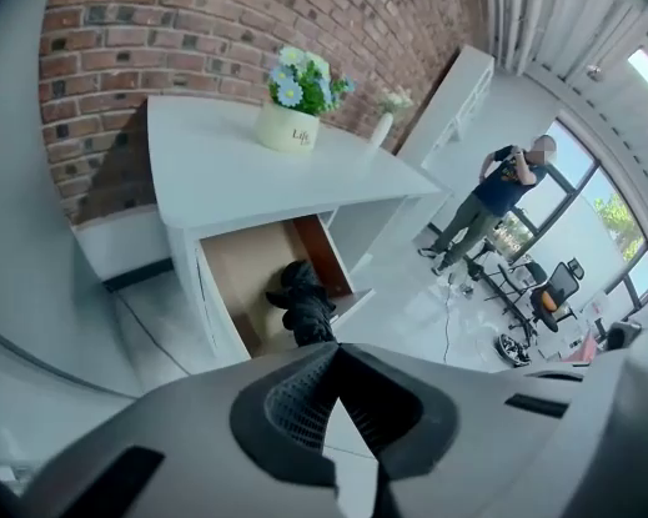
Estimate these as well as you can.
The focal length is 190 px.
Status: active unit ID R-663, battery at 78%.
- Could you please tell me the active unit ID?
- R-663
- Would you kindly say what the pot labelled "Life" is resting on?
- The pot is resting on top of the white cabinet.
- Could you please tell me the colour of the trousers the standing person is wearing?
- Greyish green
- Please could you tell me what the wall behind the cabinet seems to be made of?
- The wall seems to be made of brick.
- Figure out whether the spot seen at 302,302 or the drawer seen at 241,278 is nearer the camera.
- The spot seen at 302,302.
